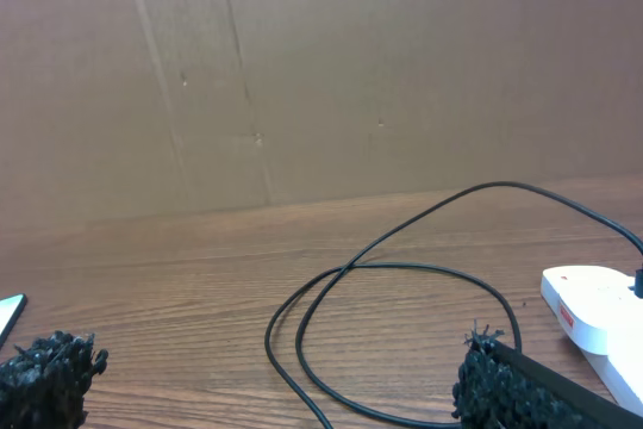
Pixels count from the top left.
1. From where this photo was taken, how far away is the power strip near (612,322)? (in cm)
around 26 centimetres
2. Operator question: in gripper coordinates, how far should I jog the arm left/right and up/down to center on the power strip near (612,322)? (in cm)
right by 22 centimetres, down by 10 centimetres
